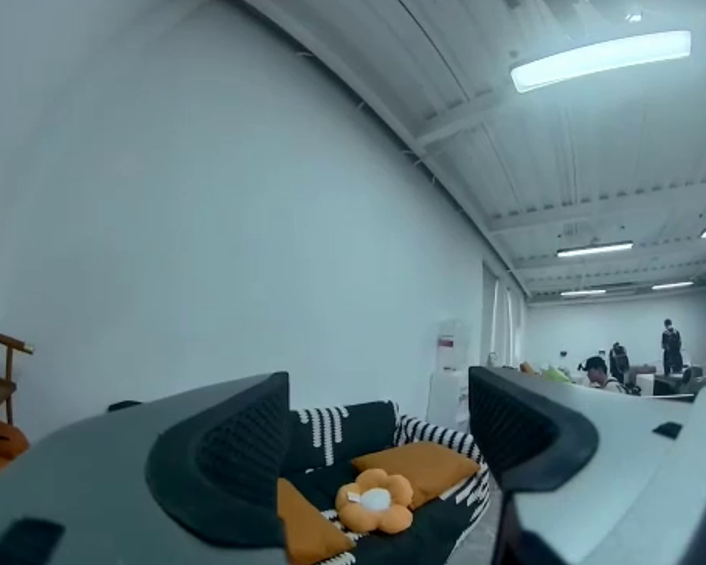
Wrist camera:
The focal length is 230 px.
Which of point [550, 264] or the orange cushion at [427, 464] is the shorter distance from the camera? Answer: orange cushion at [427, 464]
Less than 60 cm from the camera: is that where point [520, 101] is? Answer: No.
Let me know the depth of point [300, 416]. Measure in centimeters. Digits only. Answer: 104
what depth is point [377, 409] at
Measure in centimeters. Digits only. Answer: 137
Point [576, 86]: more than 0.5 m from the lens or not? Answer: Yes.
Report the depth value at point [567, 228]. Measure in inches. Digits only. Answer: 102
